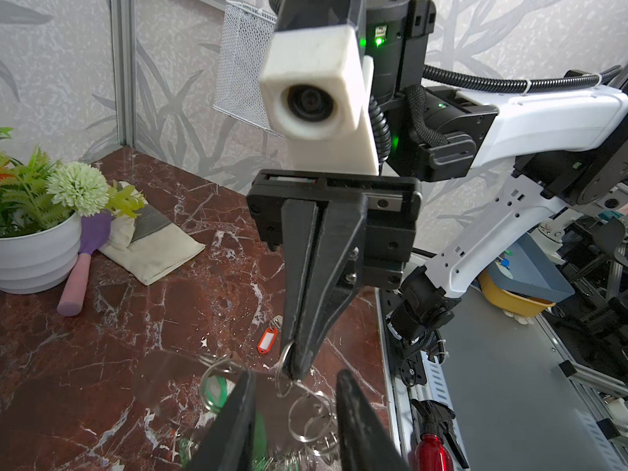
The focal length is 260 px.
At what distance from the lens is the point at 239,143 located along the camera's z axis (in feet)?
2.31

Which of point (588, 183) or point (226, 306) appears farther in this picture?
point (226, 306)

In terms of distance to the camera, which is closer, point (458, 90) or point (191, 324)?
point (458, 90)

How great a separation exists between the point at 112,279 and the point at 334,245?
1.418 feet

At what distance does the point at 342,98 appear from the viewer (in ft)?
0.29

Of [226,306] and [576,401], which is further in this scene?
[576,401]

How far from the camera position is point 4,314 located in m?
0.31

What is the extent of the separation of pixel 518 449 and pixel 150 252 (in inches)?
28.17

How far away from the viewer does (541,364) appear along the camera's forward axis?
2.237 ft

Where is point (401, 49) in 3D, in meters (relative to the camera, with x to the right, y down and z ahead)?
(0.058, -0.117, 0.181)

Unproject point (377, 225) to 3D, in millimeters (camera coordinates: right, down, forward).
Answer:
(37, -5, 157)

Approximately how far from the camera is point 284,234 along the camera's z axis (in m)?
0.14

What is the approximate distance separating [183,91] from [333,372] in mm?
689

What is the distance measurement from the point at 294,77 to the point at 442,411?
0.53 meters

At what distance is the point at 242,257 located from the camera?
548 mm

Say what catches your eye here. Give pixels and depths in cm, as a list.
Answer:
- cloth glove (154,248): 46.8 cm
- pink-and-purple brush (79,277): 36.3 cm

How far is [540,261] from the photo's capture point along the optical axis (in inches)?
32.77

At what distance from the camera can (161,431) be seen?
0.30 m
